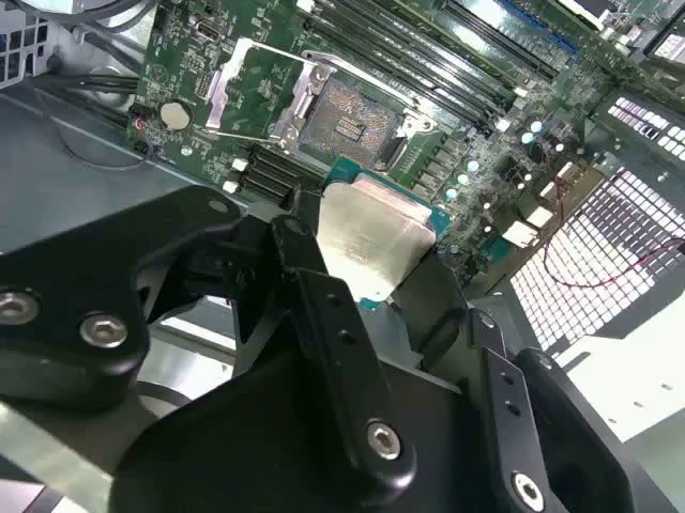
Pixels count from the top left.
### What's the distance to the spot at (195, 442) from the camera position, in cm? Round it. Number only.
6

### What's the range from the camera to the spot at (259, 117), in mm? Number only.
302

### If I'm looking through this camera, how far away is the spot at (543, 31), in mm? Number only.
261

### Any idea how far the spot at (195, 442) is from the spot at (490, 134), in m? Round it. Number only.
0.28

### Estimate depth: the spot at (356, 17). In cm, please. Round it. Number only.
26

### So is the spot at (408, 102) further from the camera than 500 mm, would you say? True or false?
false

